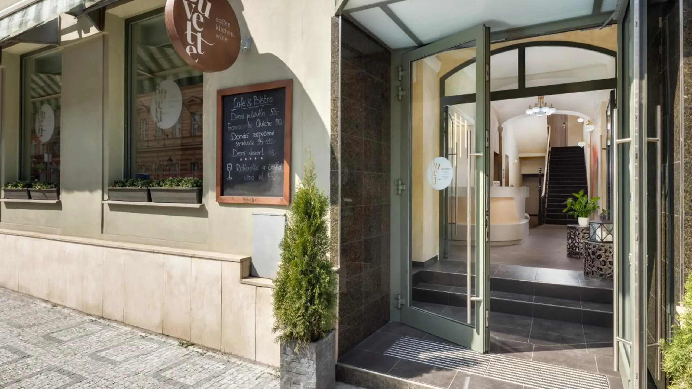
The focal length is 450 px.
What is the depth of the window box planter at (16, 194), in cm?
687.1
